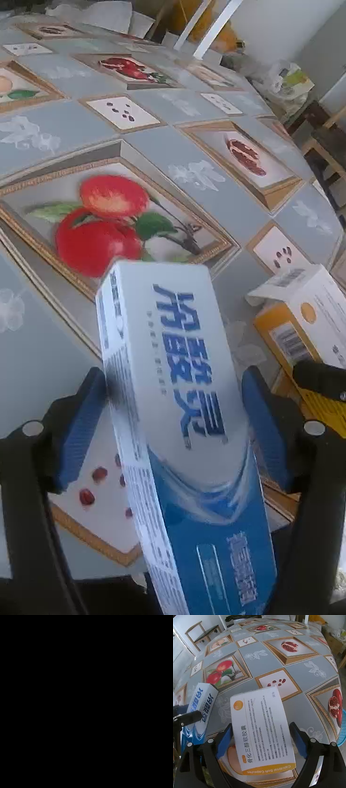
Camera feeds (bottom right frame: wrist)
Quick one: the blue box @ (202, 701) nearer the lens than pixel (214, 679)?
Yes.
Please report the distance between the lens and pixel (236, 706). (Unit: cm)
11.0 cm.
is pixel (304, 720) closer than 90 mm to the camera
No.
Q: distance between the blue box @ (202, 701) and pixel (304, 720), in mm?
179 mm.
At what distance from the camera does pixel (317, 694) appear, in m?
0.126 m.
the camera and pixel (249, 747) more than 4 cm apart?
Yes.
